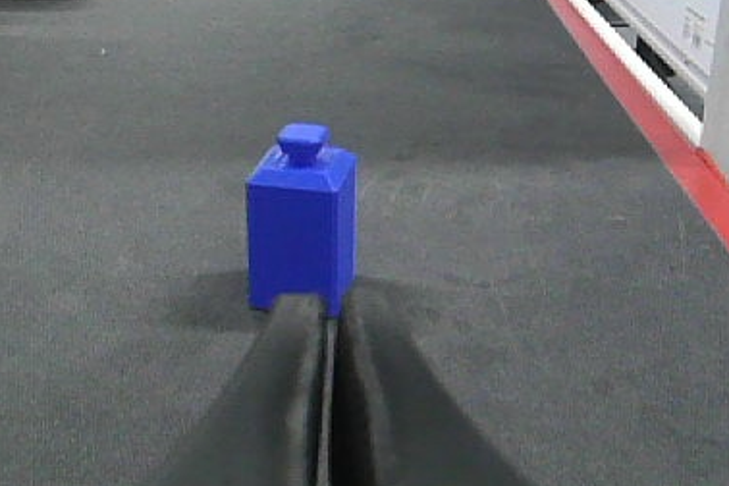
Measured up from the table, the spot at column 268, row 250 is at 3 cm.
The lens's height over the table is 25 cm.
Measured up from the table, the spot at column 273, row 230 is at 5 cm.
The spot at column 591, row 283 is 0 cm above the table.
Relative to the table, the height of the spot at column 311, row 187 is 7 cm.
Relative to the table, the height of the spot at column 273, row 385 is 20 cm.
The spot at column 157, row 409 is 0 cm above the table.
